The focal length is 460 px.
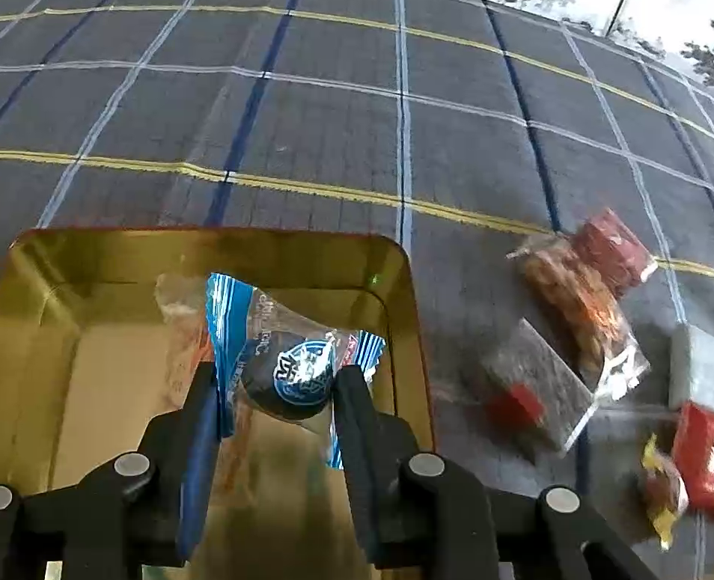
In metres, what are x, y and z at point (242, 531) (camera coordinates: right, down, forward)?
(-0.043, 0.100, 0.167)

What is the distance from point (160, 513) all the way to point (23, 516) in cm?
2.6

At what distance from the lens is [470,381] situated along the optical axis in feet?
0.71

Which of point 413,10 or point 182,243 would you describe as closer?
point 182,243

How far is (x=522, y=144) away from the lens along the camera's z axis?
31.2cm

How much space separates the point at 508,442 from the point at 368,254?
0.364 ft

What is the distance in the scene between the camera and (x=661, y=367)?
0.24 meters

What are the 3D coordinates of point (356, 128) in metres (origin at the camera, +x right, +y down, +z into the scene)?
(0.002, -0.106, 0.291)

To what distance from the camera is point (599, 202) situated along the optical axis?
29.6 centimetres

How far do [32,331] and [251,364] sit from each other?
135mm

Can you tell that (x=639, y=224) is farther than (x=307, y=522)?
Yes

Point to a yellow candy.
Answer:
[661,490]

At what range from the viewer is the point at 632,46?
91.2 centimetres

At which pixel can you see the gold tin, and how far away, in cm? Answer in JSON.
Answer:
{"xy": [14, 344], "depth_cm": 15.8}

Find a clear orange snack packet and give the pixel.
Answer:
[182, 344]

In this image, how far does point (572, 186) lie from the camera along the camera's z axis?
0.30m

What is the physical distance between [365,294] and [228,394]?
0.406 feet

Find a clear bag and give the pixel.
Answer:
[538,389]

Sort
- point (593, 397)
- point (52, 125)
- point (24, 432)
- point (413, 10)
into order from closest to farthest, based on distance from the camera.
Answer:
point (24, 432) < point (593, 397) < point (52, 125) < point (413, 10)

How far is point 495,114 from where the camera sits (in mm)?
325

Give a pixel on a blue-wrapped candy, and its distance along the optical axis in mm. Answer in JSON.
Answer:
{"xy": [295, 370], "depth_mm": 116}

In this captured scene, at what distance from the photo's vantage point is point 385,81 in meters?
0.32
